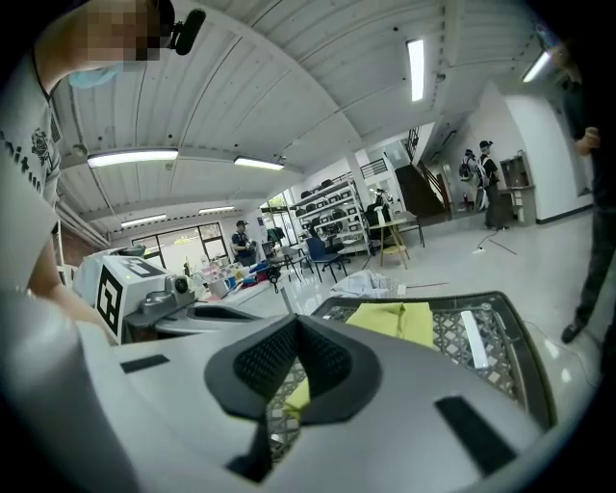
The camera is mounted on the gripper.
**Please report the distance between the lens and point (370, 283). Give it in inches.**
Estimated at 44.1 in.

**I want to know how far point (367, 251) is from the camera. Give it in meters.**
I'd estimate 3.390 m.

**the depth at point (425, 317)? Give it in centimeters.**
Its depth is about 27.2 cm.

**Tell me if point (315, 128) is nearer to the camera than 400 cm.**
yes

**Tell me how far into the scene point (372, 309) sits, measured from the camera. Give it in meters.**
Maybe 0.389 m.

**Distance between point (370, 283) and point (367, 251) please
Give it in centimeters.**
I'd say 252.0 cm.

